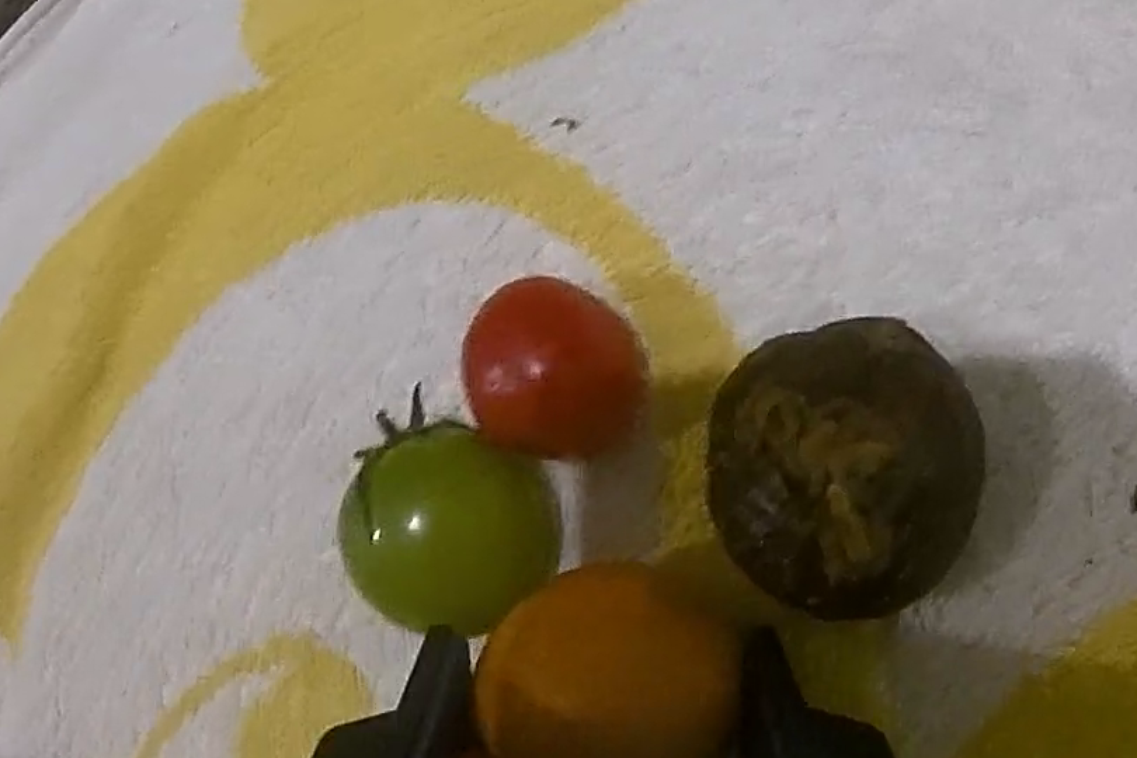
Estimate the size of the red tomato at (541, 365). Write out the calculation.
Actual span ~ 2.8 cm
Edges: (464, 347), (644, 389)
Span in the image = sqrt((644 - 464)**2 + (389 - 347)**2) = 185 px
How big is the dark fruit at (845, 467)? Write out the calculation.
Actual span ~ 3.9 cm
Edges: (845, 320), (845, 618)
Span in the image = 618 - 320 = 298 px
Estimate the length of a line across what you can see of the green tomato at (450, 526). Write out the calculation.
Actual span ~ 3.1 cm
Edges: (400, 624), (493, 445)
Span in the image = sqrt((493 - 400)**2 + (624 - 445)**2) = 202 px
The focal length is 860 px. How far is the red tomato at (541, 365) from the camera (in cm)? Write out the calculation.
Depth = focal length * actual span / span in the image = 860 * 2.8 / 185 = 13.0 cm
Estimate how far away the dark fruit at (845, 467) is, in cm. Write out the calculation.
Depth = focal length * actual span / span in the image = 860 * 3.9 / 298 = 11.3 cm
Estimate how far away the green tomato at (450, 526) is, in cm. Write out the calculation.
Depth = focal length * actual span / span in the image = 860 * 3.1 / 202 = 13.2 cm
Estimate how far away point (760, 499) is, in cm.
11.0
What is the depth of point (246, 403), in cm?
17.7
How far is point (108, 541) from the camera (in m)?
0.19
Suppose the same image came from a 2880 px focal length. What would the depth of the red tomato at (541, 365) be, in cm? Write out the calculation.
Depth = focal length * actual span / span in the image = 2880 * 2.8 / 185 = 43.6 cm
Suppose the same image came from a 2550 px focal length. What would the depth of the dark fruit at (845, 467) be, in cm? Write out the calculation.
Depth = focal length * actual span / span in the image = 2550 * 3.9 / 298 = 33.4 cm
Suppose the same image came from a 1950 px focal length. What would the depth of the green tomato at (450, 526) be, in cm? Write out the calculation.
Depth = focal length * actual span / span in the image = 1950 * 3.1 / 202 = 29.9 cm
